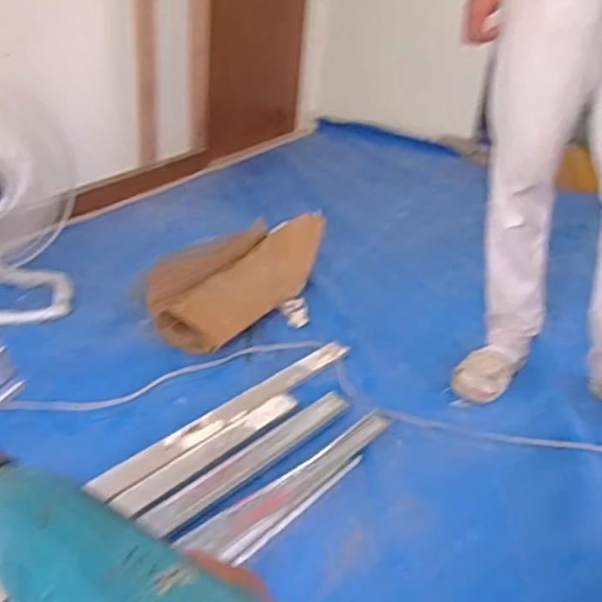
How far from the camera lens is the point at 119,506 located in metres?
1.045

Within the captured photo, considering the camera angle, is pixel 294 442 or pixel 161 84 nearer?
pixel 294 442

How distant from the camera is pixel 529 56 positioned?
115.8 centimetres

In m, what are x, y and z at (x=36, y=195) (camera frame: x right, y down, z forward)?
(-0.598, -0.237, 1.432)

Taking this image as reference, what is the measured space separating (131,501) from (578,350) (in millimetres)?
1125

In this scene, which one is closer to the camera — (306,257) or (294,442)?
(294,442)

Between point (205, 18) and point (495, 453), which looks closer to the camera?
point (495, 453)

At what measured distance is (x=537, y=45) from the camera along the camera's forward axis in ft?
3.751

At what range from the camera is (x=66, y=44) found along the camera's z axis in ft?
6.203

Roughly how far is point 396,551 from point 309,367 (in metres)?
0.518

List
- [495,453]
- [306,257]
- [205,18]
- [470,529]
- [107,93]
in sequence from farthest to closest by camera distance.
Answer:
[205,18] → [107,93] → [306,257] → [495,453] → [470,529]

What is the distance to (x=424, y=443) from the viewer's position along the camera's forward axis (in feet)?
4.025

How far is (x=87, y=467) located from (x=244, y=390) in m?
0.368

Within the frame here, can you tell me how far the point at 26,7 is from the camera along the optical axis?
1.743 metres

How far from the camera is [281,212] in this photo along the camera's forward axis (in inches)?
87.71

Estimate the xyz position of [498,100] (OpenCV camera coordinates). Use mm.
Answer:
(360, -367, 1246)

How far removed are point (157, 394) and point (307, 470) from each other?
0.395m

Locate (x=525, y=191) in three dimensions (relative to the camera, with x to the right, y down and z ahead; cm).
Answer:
(43.2, -20.9, 130.4)

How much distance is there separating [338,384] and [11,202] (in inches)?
32.12

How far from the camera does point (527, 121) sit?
1.207 metres

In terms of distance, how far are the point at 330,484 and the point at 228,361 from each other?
42.2 cm

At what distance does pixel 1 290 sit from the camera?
1575 millimetres

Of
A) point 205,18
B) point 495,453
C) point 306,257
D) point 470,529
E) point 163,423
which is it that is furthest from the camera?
point 205,18
